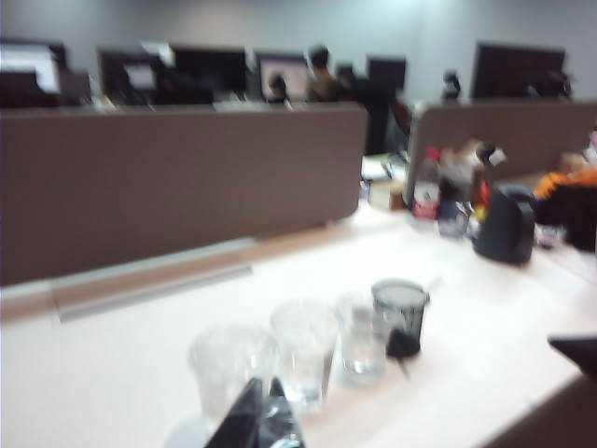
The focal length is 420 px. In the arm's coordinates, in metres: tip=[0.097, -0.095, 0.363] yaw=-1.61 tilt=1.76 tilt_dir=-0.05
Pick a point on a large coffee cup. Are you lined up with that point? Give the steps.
Large coffee cup: pixel (229, 369)
Going straight down, the gripper lands: below the picture
Error right in the picture ≈ -0.067 m
Error up in the picture ≈ 0.275 m
Picture right, in the arm's axes = (cos(yaw), sin(yaw)) = (cos(-1.61), sin(-1.61)) = (-0.039, -0.999)
Picture up, in the arm's axes = (-sin(yaw), cos(yaw)) = (0.999, -0.039)
Move = error right × picture right + error up × picture up = -0.067 × (-0.039, -0.999) + 0.275 × (0.999, -0.039) = (0.277, 0.056) m
New position = tip + move = (0.097, -0.095) + (0.277, 0.056) = (0.374, -0.039) m
Distance to move = √(0.277² + 0.056²) = 0.283 m
Lined up (within 0.02 m)? 0.283 ≥ 0.02, so no
